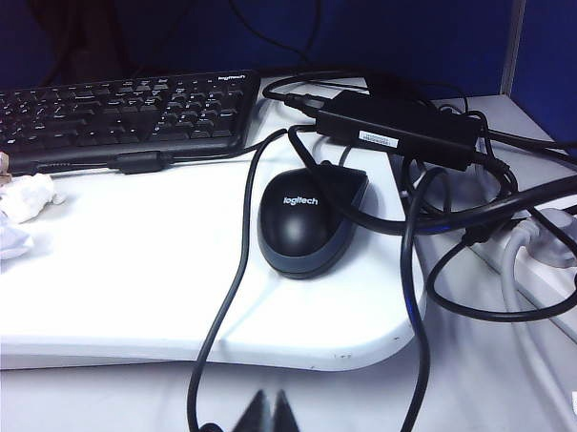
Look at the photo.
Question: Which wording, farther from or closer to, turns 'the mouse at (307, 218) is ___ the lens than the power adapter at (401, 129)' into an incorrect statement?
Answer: Farther from

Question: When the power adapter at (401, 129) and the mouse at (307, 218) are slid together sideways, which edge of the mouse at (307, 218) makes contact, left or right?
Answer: Right

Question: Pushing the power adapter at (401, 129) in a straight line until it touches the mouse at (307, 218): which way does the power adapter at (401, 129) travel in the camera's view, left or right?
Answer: Left

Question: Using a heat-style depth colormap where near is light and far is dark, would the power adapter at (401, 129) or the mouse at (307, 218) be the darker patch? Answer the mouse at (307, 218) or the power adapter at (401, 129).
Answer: The power adapter

